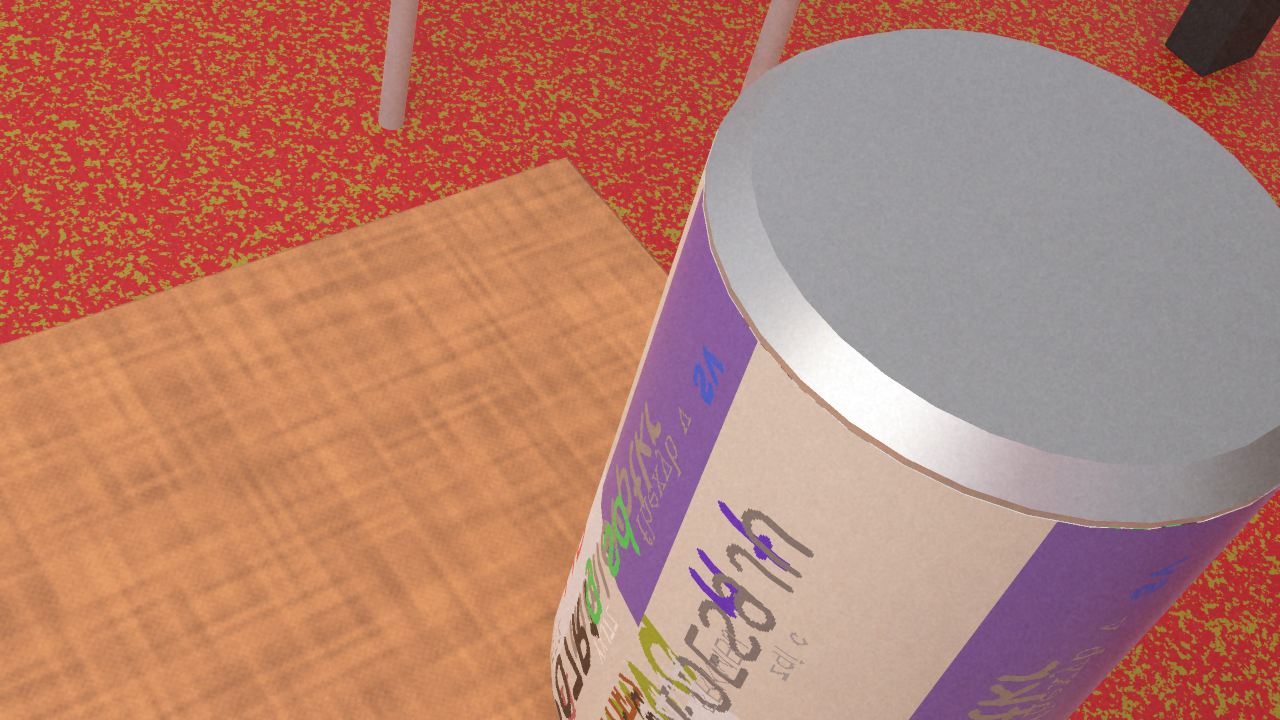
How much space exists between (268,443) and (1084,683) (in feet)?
0.47

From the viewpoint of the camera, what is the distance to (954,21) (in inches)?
80.78

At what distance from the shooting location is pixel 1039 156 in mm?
175

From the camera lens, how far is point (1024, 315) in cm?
15.7

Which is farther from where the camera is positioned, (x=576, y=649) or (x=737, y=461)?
(x=576, y=649)

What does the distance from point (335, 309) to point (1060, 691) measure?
0.510 feet

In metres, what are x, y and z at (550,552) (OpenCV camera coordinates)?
(-0.015, 0.033, 0.258)

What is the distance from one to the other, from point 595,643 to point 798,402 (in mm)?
73

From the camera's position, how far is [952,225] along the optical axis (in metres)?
0.16

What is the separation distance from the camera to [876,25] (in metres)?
2.01

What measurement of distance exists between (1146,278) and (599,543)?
8.1 cm

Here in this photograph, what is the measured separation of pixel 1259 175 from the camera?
6.478 feet

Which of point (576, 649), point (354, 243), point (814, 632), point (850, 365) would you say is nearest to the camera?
point (850, 365)

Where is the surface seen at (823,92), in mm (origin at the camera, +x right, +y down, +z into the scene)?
(21, -31, 174)

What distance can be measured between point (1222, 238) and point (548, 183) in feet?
0.55

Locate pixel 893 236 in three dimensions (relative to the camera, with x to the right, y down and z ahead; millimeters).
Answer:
(27, -13, 161)

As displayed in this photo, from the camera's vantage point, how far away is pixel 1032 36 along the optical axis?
2.07 meters

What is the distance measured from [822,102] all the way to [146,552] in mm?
135

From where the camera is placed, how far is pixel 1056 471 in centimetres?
14.6

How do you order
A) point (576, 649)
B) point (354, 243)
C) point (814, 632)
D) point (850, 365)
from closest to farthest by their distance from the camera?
point (850, 365) → point (814, 632) → point (576, 649) → point (354, 243)

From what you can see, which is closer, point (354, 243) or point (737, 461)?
point (737, 461)

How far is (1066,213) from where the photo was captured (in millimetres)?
169
